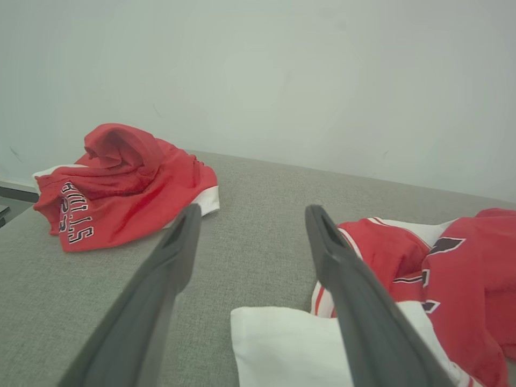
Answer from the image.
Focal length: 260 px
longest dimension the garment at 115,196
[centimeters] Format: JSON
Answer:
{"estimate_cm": 18.7}
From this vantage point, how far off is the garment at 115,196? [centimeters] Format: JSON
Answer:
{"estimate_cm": 26.9}
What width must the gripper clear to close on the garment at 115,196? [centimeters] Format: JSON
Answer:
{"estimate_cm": 11.1}
